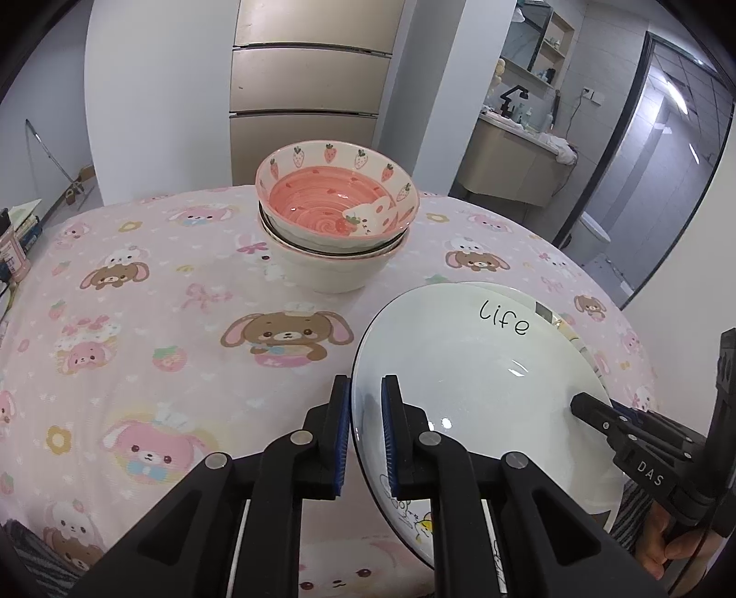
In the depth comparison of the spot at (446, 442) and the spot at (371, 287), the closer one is the spot at (446, 442).
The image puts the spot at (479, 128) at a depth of forty-three inches.
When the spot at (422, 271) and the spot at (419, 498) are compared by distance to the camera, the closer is the spot at (419, 498).
